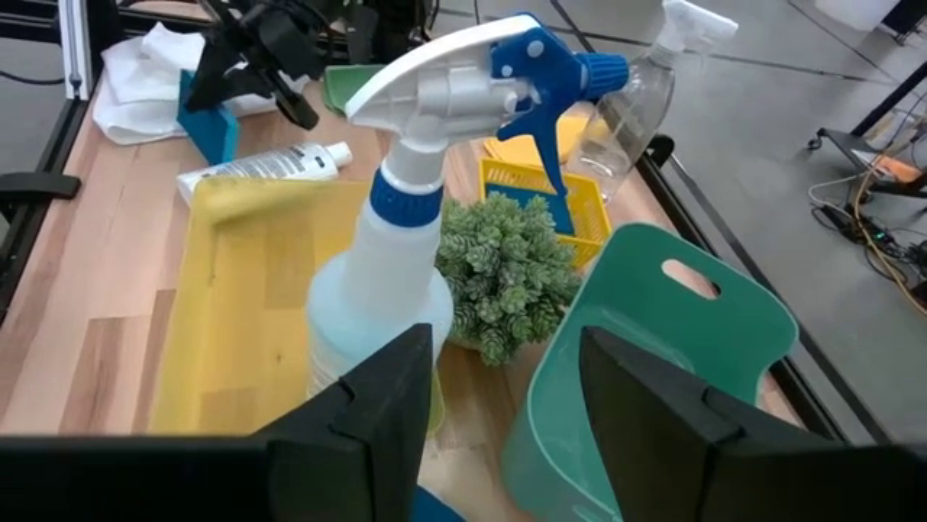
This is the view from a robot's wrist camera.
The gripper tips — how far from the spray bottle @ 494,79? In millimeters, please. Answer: 109
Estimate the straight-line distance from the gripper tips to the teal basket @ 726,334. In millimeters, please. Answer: 437
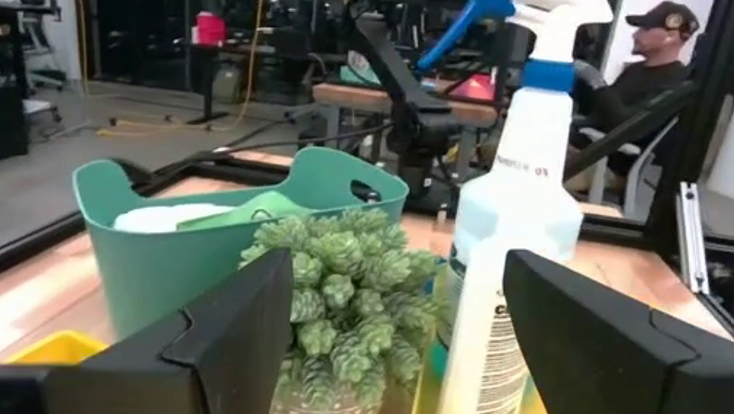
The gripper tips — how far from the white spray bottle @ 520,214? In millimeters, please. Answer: 220
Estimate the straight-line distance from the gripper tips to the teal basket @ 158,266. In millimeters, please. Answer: 259
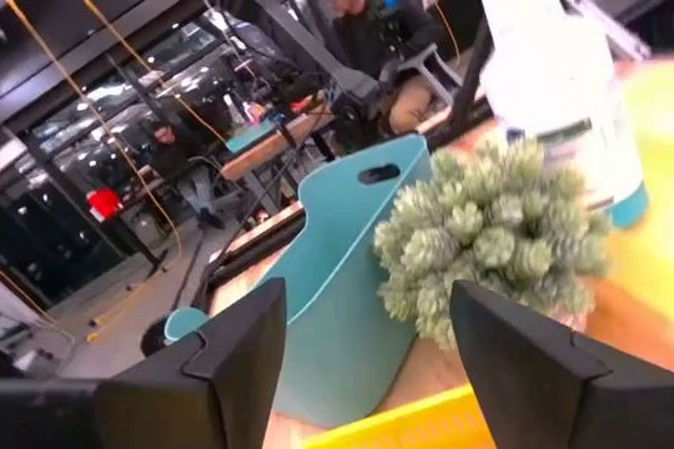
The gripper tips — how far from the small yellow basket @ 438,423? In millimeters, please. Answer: 152
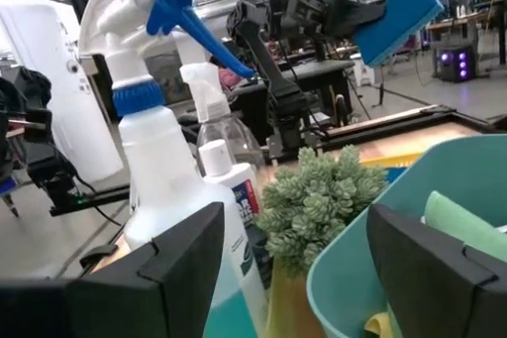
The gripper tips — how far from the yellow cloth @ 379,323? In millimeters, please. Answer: 170
